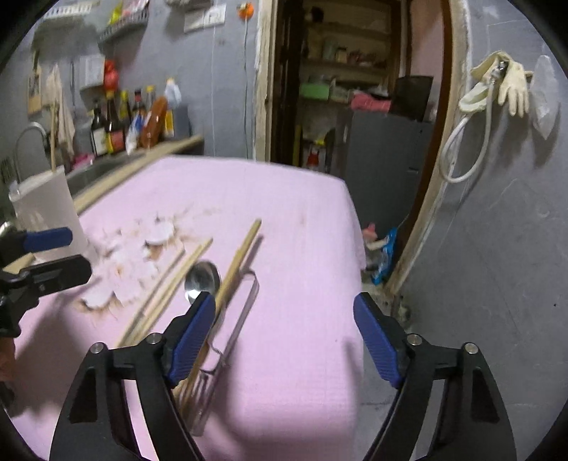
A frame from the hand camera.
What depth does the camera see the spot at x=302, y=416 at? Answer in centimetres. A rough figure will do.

Approx. 11 centimetres.

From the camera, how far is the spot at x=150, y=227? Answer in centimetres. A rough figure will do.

Approx. 27 centimetres.

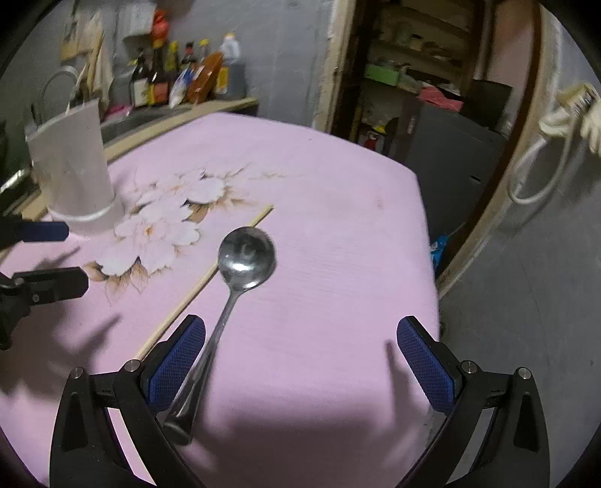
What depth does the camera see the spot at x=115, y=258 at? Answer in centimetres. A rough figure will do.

Approx. 15 centimetres.

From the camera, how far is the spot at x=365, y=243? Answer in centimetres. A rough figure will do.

Approx. 20 centimetres.

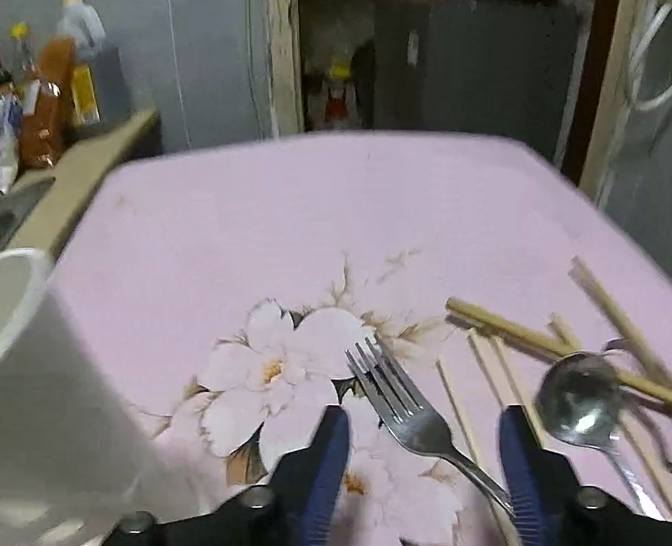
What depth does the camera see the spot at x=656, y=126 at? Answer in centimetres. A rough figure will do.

Approx. 72 centimetres.

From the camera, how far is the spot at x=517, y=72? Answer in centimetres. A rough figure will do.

Approx. 102 centimetres.

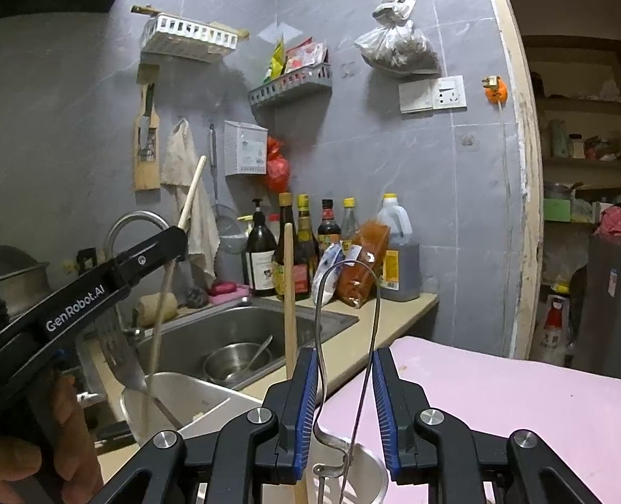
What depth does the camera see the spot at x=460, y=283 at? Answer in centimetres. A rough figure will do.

Approx. 69 centimetres.

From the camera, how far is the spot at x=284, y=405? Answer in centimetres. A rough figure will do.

Approx. 8 centimetres.

